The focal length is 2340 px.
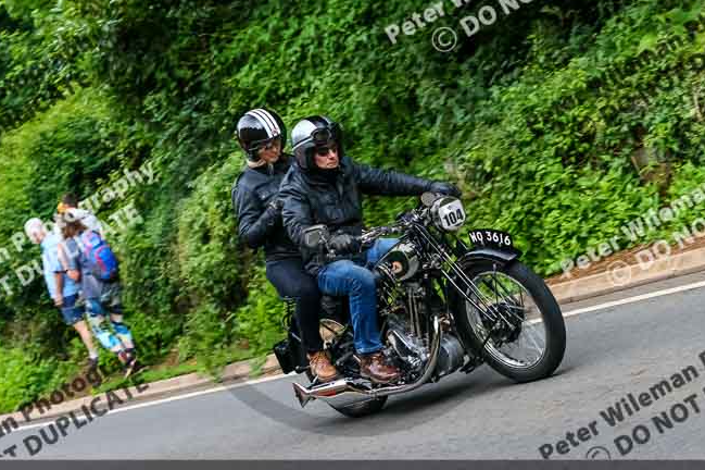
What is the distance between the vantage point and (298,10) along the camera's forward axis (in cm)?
3360

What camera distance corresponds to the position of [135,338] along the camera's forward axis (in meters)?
30.8

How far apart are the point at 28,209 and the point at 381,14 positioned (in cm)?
986

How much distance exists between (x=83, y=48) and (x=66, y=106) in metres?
5.67

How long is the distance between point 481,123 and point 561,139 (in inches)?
90.3

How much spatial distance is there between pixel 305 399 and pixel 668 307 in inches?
111

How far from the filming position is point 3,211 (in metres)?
38.3

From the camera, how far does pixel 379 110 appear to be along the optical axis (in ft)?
93.5

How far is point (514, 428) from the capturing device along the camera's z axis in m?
13.5

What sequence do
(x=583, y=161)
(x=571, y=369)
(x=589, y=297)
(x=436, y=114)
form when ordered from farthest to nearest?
(x=436, y=114) → (x=583, y=161) → (x=589, y=297) → (x=571, y=369)

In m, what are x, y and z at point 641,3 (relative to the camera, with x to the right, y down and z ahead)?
(3.21, -2.56, 25.99)

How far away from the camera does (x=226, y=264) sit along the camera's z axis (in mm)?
28172

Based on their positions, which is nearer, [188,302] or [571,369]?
[571,369]

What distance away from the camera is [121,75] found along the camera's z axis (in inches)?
1415

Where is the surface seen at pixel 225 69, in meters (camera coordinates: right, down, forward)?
(-1.89, -2.47, 34.88)

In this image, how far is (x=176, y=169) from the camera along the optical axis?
113ft

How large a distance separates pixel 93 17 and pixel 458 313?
21.0 metres

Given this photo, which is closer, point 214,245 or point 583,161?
point 583,161

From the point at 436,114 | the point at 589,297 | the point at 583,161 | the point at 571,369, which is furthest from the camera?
the point at 436,114

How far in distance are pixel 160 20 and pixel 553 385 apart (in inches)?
850

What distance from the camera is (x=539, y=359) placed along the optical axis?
14.7m

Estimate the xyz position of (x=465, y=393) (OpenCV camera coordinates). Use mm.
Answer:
(765, 1070, 15850)

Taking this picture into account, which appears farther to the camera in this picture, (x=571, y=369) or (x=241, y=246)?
(x=241, y=246)
